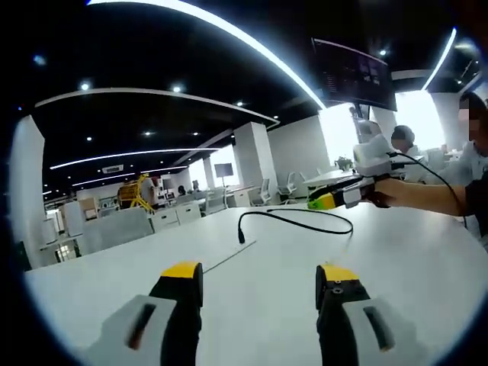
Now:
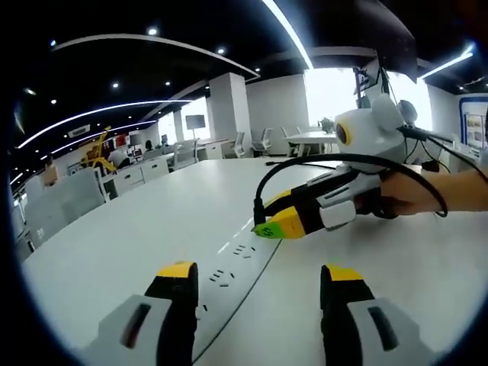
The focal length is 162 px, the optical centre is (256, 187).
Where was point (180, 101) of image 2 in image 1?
[208, 149]
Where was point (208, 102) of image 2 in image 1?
[235, 150]
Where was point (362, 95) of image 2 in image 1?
[360, 134]
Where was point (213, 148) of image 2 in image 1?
[241, 195]
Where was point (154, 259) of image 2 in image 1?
[196, 253]
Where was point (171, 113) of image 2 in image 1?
[201, 161]
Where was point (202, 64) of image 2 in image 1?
[225, 116]
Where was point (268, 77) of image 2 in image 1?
[286, 122]
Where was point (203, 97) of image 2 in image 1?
[230, 145]
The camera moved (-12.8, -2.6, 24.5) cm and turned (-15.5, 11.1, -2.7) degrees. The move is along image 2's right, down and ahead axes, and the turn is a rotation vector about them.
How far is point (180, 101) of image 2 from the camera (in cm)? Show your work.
Match in image 1: (208, 149)
Lens distortion: too large to triangulate
Estimated depth ~ 477.4 cm
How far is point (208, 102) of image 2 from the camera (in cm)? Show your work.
Match in image 1: (235, 150)
Lens distortion: too large to triangulate
Estimated depth ~ 497.2 cm
